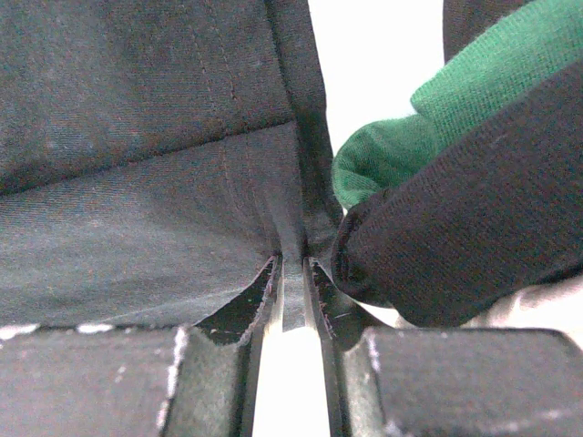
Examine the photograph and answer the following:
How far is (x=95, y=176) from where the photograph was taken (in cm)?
11.1

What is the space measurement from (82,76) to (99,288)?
3.32 inches

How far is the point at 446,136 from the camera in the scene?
7.0 centimetres

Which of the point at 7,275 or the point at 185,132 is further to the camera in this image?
the point at 7,275

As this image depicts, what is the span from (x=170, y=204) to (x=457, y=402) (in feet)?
0.334

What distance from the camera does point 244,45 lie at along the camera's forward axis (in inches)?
3.78

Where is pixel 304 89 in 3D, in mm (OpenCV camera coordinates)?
(3, -40, 107)

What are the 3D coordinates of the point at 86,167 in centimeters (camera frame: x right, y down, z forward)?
(-6.5, -1.7, 11.0)

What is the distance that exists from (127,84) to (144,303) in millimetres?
94

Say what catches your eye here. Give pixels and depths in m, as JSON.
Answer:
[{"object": "black cloth", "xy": [146, 228], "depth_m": 0.118}]

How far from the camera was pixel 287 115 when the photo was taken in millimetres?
108

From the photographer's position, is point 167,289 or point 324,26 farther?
point 167,289

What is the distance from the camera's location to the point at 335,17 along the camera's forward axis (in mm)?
98

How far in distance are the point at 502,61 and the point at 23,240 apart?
0.140 m

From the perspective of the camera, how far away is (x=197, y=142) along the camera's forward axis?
109 millimetres

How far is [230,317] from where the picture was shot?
83 millimetres

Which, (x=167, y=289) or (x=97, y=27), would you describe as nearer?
(x=97, y=27)

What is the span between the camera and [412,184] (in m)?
0.059
